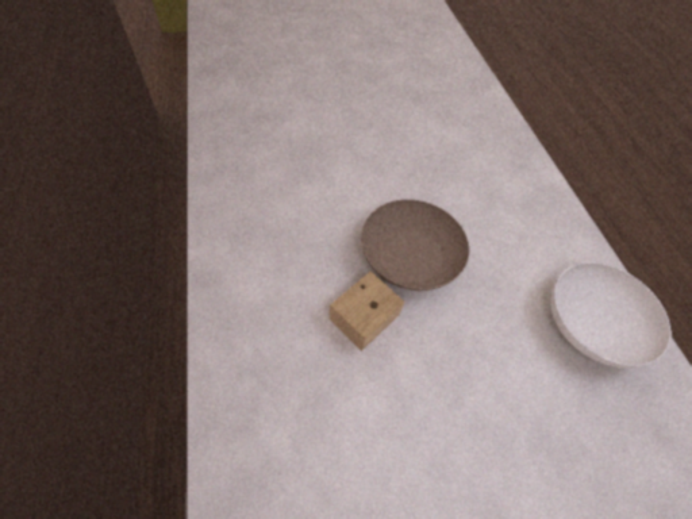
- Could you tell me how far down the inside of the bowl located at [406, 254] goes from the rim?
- 3.0 centimetres
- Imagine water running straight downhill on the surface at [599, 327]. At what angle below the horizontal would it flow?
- 0°
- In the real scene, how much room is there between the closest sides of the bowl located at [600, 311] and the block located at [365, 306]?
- 17.1 centimetres
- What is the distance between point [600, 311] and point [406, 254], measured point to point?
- 24.9 centimetres
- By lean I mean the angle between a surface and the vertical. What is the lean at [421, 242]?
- 90°
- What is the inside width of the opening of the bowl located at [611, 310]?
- 12.5 centimetres
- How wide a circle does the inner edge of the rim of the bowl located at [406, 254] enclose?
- 13.1 centimetres
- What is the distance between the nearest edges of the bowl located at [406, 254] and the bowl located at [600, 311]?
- 10.2 centimetres
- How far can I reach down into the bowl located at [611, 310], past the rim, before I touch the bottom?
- 3.9 centimetres
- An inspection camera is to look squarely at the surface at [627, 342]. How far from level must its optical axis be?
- 58°
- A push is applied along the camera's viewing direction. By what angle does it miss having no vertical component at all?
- 57°
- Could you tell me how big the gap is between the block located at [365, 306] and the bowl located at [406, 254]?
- 0.6 centimetres
